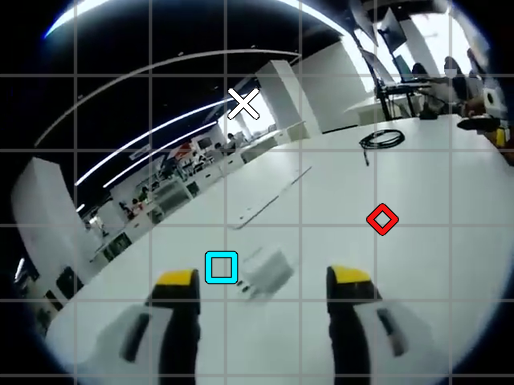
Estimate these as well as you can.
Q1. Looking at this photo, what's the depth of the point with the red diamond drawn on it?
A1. The point with the red diamond drawn on it sits about 180 mm away.

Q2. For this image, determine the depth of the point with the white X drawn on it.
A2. Estimated at 5616 mm.

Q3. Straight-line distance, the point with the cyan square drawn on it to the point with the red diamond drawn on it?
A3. Roughly 257 mm in a straight line.

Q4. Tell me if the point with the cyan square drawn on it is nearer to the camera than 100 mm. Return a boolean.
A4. false

